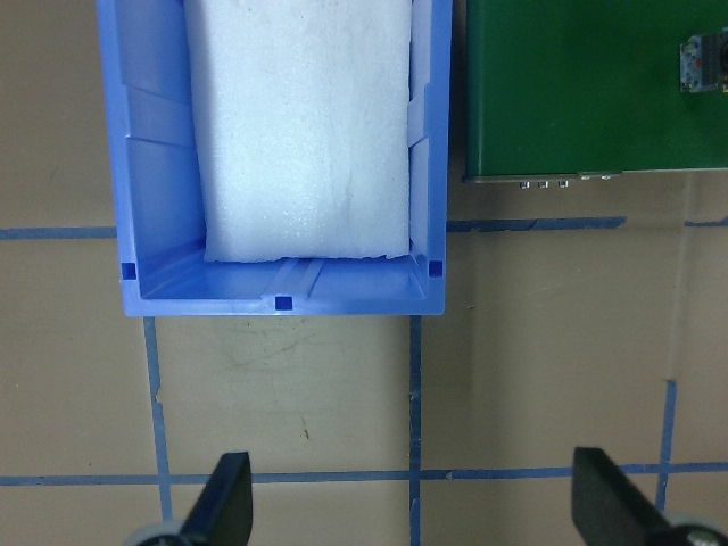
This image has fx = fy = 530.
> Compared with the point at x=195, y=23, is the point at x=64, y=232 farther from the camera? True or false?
True
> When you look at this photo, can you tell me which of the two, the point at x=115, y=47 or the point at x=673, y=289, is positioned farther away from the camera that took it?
point at x=673, y=289
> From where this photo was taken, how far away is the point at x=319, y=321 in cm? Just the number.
47.5
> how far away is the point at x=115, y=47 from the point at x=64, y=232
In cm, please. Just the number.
21.7
